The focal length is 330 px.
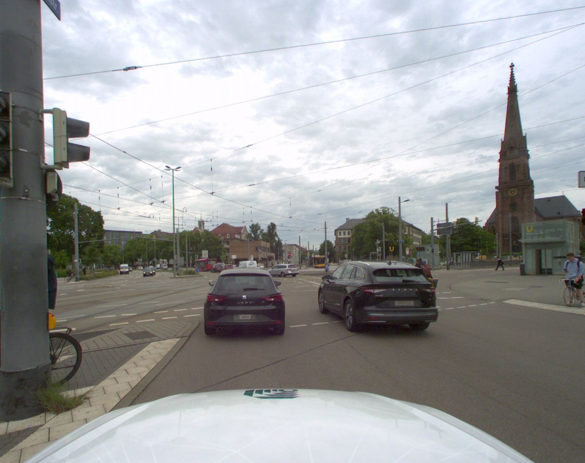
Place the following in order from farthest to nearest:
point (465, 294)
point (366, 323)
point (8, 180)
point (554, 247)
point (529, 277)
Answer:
point (554, 247)
point (529, 277)
point (465, 294)
point (366, 323)
point (8, 180)

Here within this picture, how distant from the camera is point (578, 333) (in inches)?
299

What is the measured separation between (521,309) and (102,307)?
1478 cm

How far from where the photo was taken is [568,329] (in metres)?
8.02

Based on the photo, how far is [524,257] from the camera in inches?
1132

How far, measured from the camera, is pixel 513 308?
11.7 meters

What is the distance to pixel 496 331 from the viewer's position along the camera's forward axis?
771 cm

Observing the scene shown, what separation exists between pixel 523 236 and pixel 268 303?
29.9m

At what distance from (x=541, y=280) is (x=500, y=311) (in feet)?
51.1

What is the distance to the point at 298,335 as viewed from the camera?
21.9 ft

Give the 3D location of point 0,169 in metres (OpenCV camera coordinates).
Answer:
(-2.74, -0.56, 2.94)

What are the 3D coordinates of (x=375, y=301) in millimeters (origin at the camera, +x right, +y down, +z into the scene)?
(1621, 1403, 6644)

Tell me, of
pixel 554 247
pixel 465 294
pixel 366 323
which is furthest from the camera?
pixel 554 247

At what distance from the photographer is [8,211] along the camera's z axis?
125 inches

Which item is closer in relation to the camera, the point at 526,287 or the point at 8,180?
the point at 8,180

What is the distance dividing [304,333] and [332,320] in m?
1.92

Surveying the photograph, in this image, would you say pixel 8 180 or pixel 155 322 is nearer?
pixel 8 180

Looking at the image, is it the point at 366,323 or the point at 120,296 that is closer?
the point at 366,323

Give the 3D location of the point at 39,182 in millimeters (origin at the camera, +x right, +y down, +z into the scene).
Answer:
(-2680, -506, 3334)

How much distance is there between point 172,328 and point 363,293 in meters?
4.37

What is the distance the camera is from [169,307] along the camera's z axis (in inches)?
476

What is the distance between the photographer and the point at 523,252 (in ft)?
94.7

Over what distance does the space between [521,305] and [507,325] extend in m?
4.79
